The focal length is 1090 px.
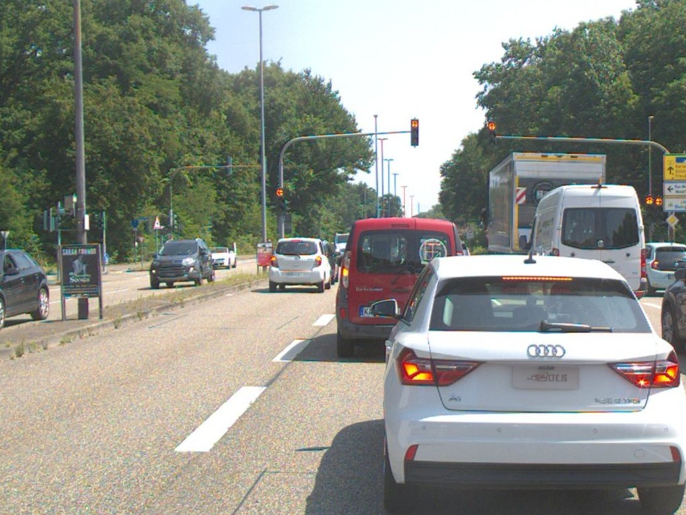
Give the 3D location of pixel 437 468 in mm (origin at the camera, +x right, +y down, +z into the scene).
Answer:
(494, 1045, 5671)

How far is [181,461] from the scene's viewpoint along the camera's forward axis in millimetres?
7638

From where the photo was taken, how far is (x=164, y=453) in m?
7.95

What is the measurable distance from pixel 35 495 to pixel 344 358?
7690 mm

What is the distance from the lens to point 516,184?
29541 mm

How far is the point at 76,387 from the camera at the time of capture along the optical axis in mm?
11430

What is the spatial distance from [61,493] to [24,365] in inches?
270

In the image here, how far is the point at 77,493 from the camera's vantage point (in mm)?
6674

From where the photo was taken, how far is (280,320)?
21.0 meters

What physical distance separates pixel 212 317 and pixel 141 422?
1205cm

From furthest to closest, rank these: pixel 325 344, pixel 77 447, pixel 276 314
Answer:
pixel 276 314 → pixel 325 344 → pixel 77 447

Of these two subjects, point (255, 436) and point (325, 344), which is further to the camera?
point (325, 344)

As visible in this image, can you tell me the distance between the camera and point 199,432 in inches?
344

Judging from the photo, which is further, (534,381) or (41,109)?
(41,109)

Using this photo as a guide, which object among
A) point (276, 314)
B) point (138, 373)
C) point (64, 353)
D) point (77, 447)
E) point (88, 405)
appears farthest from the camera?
point (276, 314)

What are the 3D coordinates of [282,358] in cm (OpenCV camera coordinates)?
(-76, 123, 1407)

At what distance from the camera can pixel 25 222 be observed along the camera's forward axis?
8027 centimetres

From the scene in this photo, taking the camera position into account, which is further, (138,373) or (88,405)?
(138,373)

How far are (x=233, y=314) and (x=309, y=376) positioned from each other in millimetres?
10307

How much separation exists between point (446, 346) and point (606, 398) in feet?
2.89

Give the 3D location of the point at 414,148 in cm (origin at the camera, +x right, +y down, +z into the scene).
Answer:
(321, -469, 4883)

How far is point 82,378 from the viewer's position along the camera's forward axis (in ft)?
39.6

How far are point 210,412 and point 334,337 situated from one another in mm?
7575
